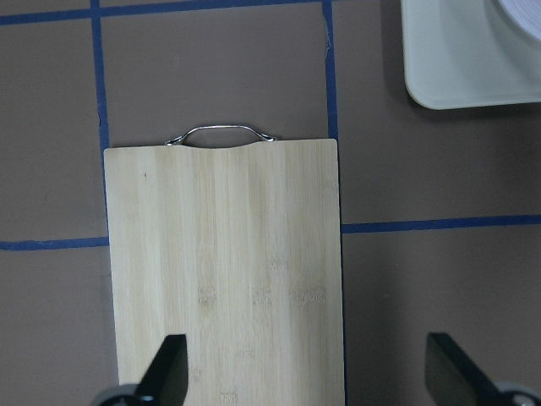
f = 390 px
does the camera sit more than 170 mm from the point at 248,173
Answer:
Yes
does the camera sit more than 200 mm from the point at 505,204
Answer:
Yes
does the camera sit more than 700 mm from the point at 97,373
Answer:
No
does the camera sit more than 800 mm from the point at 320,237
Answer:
No
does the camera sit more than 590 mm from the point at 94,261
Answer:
No
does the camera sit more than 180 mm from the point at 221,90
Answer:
Yes
